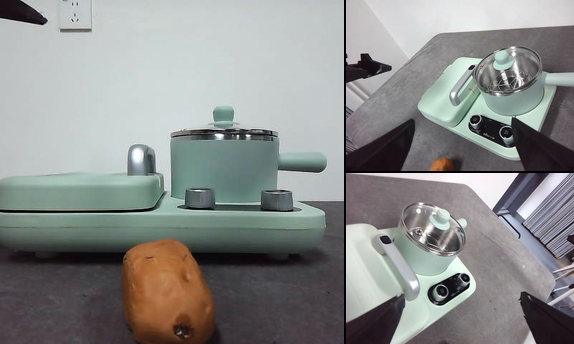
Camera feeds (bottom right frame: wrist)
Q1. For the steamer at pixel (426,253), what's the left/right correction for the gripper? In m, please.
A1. That's 0.074 meters to the left.

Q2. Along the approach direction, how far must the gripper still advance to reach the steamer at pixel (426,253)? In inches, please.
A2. The steamer at pixel (426,253) is 8.0 inches ahead.

